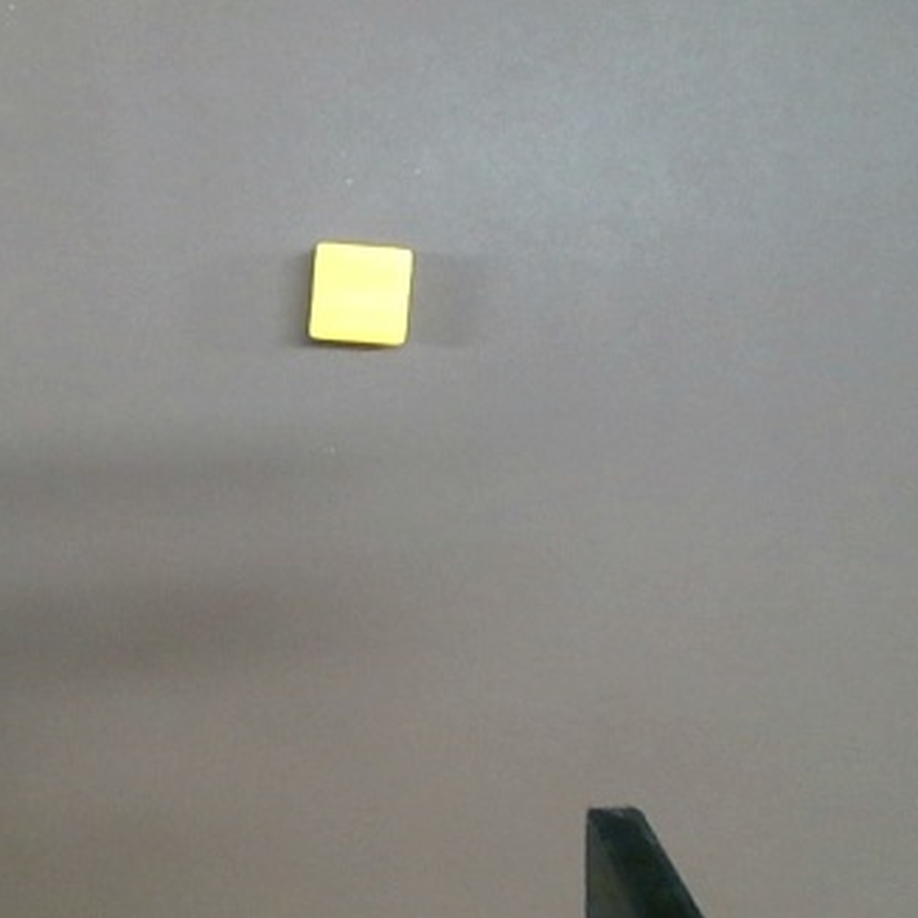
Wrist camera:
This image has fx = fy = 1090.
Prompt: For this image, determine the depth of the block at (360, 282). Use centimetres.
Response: 56.6

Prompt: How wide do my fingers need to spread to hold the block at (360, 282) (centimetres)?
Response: 5.1

